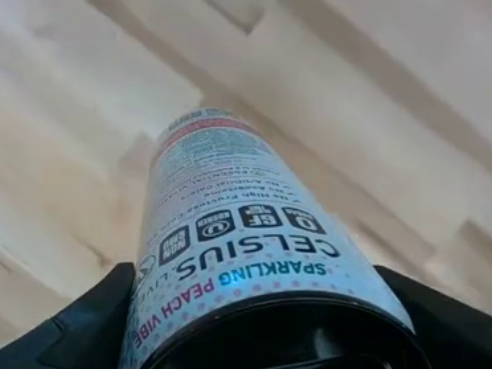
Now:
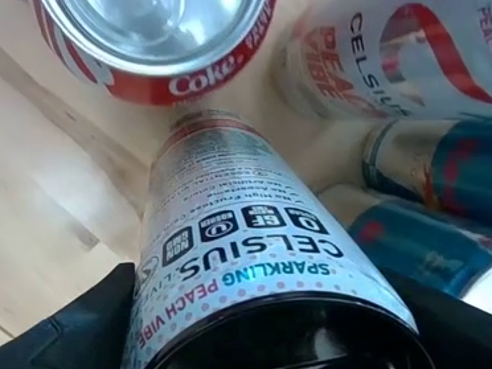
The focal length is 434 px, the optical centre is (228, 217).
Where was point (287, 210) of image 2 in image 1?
moved
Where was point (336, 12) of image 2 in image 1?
out of view
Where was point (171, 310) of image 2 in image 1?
moved
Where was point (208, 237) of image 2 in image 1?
moved
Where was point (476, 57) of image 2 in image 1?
out of view
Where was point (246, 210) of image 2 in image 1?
moved
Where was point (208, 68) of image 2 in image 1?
out of view
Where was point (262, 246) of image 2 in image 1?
moved
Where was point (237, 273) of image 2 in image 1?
moved
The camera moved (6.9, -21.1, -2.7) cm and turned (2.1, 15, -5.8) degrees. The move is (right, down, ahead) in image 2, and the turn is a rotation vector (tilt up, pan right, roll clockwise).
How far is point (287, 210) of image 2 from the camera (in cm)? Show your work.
Same point in image 1: it moved, so can't triangulate
Estimated depth ≈ 9.0 cm
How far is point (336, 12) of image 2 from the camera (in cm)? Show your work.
Same point in image 1: out of view, so can't triangulate
Estimated depth ≈ 14.2 cm
